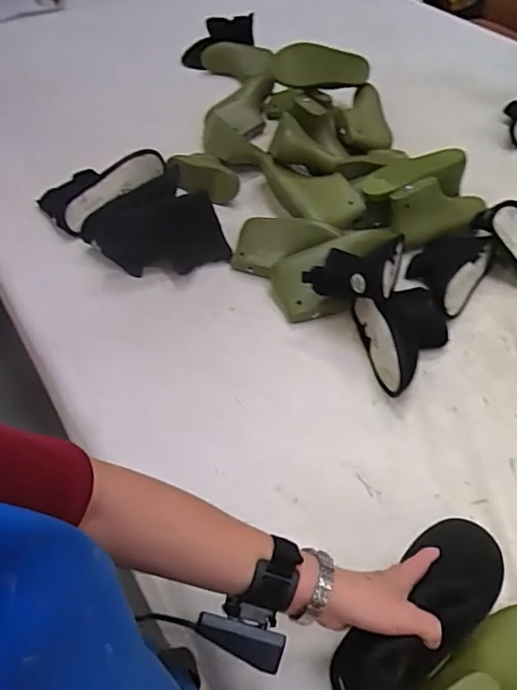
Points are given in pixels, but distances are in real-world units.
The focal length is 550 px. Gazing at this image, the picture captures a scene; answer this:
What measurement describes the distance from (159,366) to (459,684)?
0.50 m

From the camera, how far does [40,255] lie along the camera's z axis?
88.6 cm

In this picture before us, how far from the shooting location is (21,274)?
851mm

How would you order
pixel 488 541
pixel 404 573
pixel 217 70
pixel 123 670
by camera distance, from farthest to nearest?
pixel 217 70, pixel 488 541, pixel 404 573, pixel 123 670

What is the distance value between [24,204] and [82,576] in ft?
2.82

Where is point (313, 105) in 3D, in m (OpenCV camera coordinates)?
(0.101, -0.442, 1.007)

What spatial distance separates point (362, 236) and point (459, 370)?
0.24m

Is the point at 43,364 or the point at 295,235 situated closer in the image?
the point at 43,364

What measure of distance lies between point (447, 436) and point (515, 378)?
5.40 inches

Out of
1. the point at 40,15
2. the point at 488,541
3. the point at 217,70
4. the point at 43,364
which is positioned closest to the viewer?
the point at 488,541

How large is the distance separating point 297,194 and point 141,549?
64.5cm

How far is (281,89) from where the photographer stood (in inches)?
41.59

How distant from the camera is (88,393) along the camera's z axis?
2.367 feet

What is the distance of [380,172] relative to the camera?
36.37 inches

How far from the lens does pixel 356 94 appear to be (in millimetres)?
1070

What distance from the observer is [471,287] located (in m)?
0.81

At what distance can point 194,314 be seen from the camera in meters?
0.80

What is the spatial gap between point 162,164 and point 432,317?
531mm

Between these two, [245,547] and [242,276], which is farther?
[242,276]

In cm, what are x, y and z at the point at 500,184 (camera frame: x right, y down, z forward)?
(45.1, -30.0, 101.8)

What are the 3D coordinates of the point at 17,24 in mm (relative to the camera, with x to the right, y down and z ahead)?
(-659, -878, 1497)

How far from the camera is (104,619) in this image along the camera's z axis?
255mm

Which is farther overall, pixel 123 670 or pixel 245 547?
pixel 245 547
